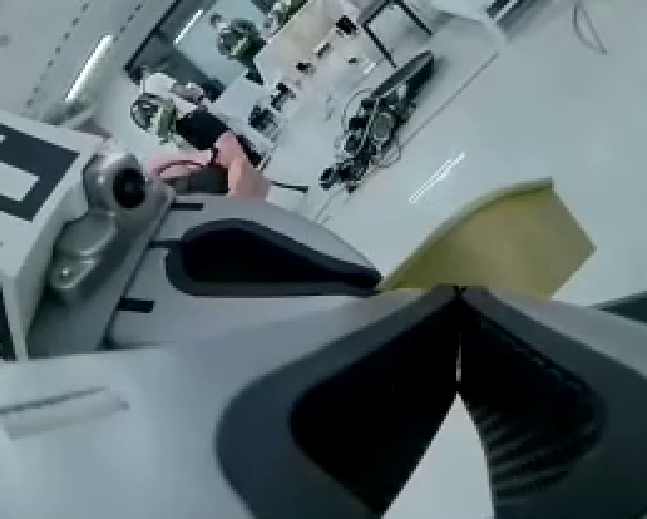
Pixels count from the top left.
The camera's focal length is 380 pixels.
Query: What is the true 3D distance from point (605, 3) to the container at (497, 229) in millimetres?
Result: Best guess: 1414 mm.
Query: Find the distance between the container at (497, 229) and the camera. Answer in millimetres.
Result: Roughly 134 mm.
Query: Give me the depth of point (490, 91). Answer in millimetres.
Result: Looks like 1241 mm.
